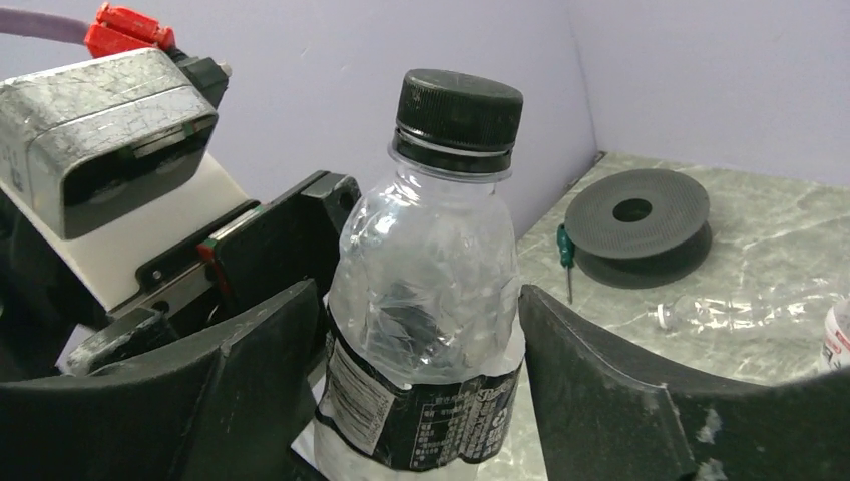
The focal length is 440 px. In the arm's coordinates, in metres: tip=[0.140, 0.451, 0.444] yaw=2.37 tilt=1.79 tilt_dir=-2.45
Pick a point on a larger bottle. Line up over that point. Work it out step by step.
Larger bottle: pixel (426, 341)
Where the gripper would land: below the image
Gap right in the image ≈ 0.012 m
Gap up in the image ≈ -0.038 m (measured parallel to the ground, though from here the point appears above the landing spot)
Image right, in the arm's axes = (cos(yaw), sin(yaw)) = (cos(2.37), sin(2.37)) = (-0.717, 0.697)
Image up, in the arm's axes = (-sin(yaw), cos(yaw)) = (-0.697, -0.717)
Move = gap right · image right + gap up · image up = 0.012 · (-0.717, 0.697) + (-0.038) · (-0.697, -0.717) = (0.018, 0.036) m
New position = tip + move = (0.140, 0.451) + (0.018, 0.036) = (0.158, 0.487) m
Length of the move = √(0.018² + 0.036²) = 0.040 m
Lined up to begin with (within 0.02 m)? 0.040 ≥ 0.02, so no
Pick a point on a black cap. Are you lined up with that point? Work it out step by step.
Black cap: pixel (458, 114)
Where the gripper would land: below the image
Gap right in the image ≈ 0.040 m
Gap up in the image ≈ -0.015 m (measured parallel to the ground, though from here the point appears above the landing spot)
Image right, in the arm's axes = (cos(yaw), sin(yaw)) = (cos(2.37), sin(2.37)) = (-0.717, 0.697)
Image up, in the arm's axes = (-sin(yaw), cos(yaw)) = (-0.697, -0.717)
Move = gap right · image right + gap up · image up = 0.040 · (-0.717, 0.697) + (-0.015) · (-0.697, -0.717) = (-0.018, 0.039) m
New position = tip + move = (0.140, 0.451) + (-0.018, 0.039) = (0.122, 0.490) m
Length of the move = √((-0.018)² + 0.039²) = 0.043 m
Lined up (within 0.02 m)? 0.043 ≥ 0.02, so no
